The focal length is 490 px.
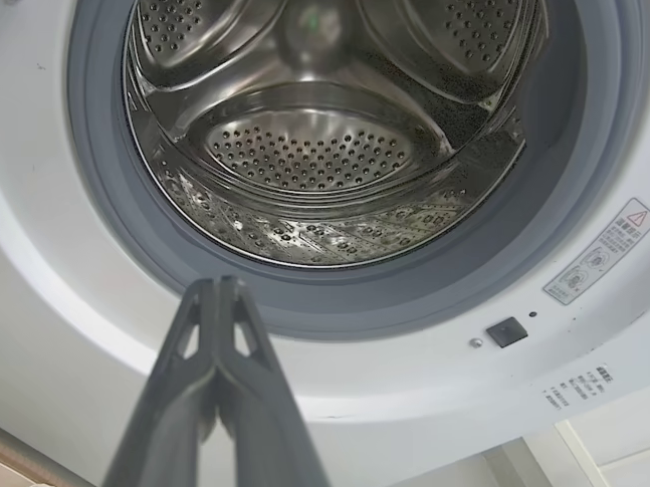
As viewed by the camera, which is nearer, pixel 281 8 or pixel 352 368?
pixel 352 368

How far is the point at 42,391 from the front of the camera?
0.43 meters

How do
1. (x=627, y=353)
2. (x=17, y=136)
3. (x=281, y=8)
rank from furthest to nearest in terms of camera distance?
1. (x=281, y=8)
2. (x=627, y=353)
3. (x=17, y=136)

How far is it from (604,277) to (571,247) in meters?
0.04

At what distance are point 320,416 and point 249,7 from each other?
19.55 inches

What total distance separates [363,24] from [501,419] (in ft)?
1.58

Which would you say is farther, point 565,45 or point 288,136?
point 288,136

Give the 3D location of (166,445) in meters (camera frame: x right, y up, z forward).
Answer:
(-0.024, -0.030, 0.070)

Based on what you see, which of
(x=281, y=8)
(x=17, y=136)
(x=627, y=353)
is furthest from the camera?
(x=281, y=8)

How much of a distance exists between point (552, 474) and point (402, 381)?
1.84 meters

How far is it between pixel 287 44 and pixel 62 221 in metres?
0.42

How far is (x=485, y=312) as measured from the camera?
1.318ft

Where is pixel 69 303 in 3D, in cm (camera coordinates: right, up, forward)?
(-21.0, -5.0, 37.9)

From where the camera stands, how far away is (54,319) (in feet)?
1.23

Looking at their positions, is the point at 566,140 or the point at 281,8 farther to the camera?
the point at 281,8

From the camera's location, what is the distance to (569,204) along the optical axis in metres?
0.35

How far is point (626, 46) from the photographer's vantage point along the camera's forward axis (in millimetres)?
297

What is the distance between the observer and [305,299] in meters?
0.42

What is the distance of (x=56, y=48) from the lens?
286mm

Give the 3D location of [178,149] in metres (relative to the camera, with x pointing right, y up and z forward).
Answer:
(-0.222, 0.144, 0.731)

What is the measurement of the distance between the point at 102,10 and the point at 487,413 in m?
0.41

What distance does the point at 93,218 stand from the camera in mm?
351

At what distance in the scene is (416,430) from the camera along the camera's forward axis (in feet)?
1.45
